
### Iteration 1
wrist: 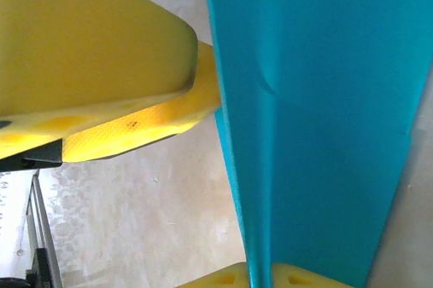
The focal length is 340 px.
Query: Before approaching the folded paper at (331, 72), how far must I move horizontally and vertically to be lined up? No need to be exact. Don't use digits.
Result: right two centimetres / up five centimetres
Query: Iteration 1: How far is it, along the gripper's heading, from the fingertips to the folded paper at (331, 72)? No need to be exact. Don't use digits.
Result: two centimetres

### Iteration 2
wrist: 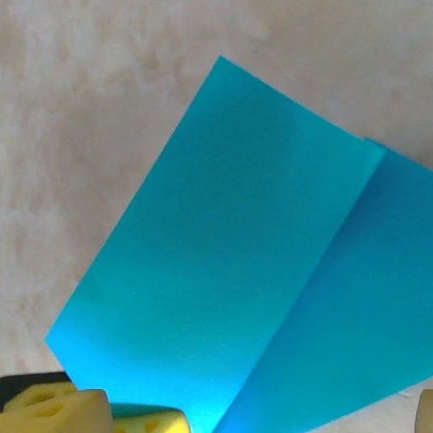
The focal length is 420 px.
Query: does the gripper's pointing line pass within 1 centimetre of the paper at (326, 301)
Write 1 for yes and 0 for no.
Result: 0
